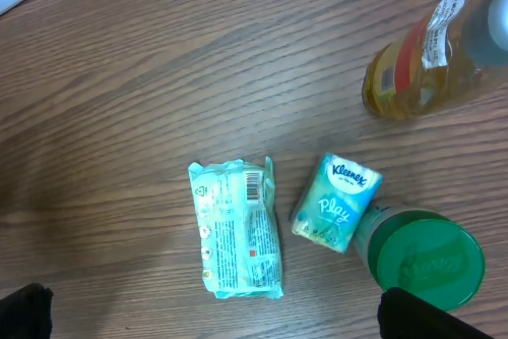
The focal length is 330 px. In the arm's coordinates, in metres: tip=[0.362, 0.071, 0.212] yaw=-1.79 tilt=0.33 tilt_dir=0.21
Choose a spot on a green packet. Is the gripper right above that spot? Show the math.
Green packet: pixel (233, 184)
Going straight down, the gripper lands at: (255, 193)
Error right in the image ≈ -0.020 m
Error up in the image ≈ 0.007 m
Image right, in the arm's axes = (cos(yaw), sin(yaw)) = (cos(-1.79), sin(-1.79)) = (-0.217, -0.976)
Image up, in the arm's axes = (-sin(yaw), cos(yaw)) = (0.976, -0.217)
Move = error right × image right + error up × image up = -0.020 × (-0.217, -0.976) + 0.007 × (0.976, -0.217) = (0.011, 0.018) m
Target = tip + move = (0.362, 0.071) + (0.011, 0.018) = (0.373, 0.089) m
Distance to move = √(0.011² + 0.018²) = 0.021 m
Lined up (within 0.02 m)? 0.021 ≥ 0.02, so no
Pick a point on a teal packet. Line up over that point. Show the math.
Teal packet: pixel (343, 183)
Going straight down, the gripper lands at: (255, 193)
Error right in the image ≈ 0.072 m
Error up in the image ≈ 0.012 m
Image right, in the arm's axes = (cos(yaw), sin(yaw)) = (cos(-1.79), sin(-1.79)) = (-0.217, -0.976)
Image up, in the arm's axes = (-sin(yaw), cos(yaw)) = (0.976, -0.217)
Move = error right × image right + error up × image up = 0.072 × (-0.217, -0.976) + 0.012 × (0.976, -0.217) = (-0.004, -0.073) m
Target = tip + move = (0.362, 0.071) + (-0.004, -0.073) = (0.358, -0.002) m
Distance to move = √((-0.004)² + (-0.073)²) = 0.073 m
Lined up already (within 0.02 m)? 0.073 ≥ 0.02, so no
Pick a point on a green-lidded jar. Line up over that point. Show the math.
Green-lidded jar: pixel (421, 253)
Going straight down, the gripper lands at: (255, 193)
Error right in the image ≈ 0.112 m
Error up in the image ≈ -0.026 m
Image right, in the arm's axes = (cos(yaw), sin(yaw)) = (cos(-1.79), sin(-1.79)) = (-0.217, -0.976)
Image up, in the arm's axes = (-sin(yaw), cos(yaw)) = (0.976, -0.217)
Move = error right × image right + error up × image up = 0.112 × (-0.217, -0.976) + (-0.026) × (0.976, -0.217) = (-0.050, -0.104) m
Target = tip + move = (0.362, 0.071) + (-0.050, -0.104) = (0.312, -0.033) m
Distance to move = √((-0.050)² + (-0.104)²) = 0.115 m
Lined up already (within 0.02 m)? 0.115 ≥ 0.02, so no
